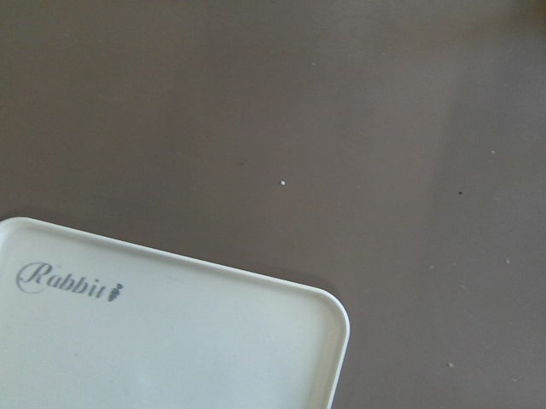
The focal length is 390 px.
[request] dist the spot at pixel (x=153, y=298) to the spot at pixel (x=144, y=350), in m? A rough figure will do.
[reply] Approximately 0.04 meters.
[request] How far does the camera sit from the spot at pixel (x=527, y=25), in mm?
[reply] The camera is 330 millimeters from the spot at pixel (x=527, y=25).
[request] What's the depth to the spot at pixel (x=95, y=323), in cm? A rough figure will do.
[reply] 33 centimeters, roughly.
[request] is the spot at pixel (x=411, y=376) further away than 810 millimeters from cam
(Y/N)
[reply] N
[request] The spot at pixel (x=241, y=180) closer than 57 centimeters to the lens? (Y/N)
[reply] Y
